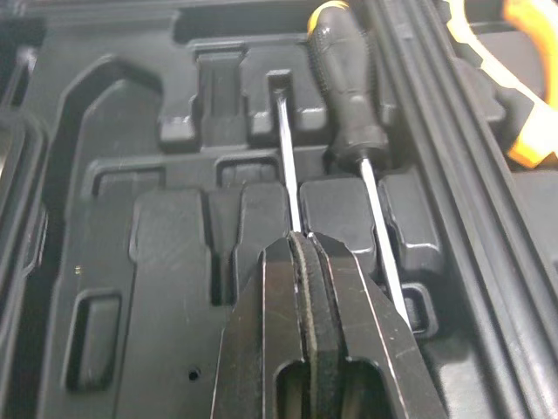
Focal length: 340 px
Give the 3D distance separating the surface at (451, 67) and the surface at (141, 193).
12.8 cm
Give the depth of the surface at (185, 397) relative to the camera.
8.9 cm
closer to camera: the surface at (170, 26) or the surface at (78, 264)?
the surface at (78, 264)
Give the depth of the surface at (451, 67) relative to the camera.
13.2 cm
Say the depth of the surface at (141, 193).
12.6 cm
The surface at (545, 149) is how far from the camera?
12.0 cm
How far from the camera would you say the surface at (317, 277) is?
7.4 cm
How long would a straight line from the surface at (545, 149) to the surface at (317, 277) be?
10.4 cm
